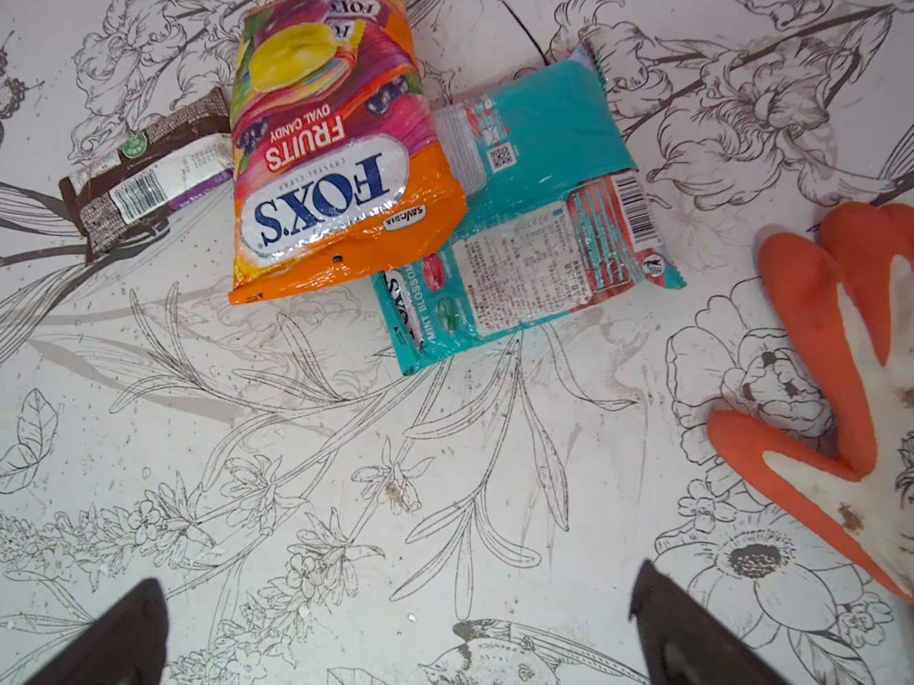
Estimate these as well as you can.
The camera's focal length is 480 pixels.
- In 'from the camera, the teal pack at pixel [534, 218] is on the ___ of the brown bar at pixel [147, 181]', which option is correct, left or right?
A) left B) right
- B) right
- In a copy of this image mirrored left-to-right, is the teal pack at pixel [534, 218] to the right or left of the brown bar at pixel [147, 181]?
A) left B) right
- A) left
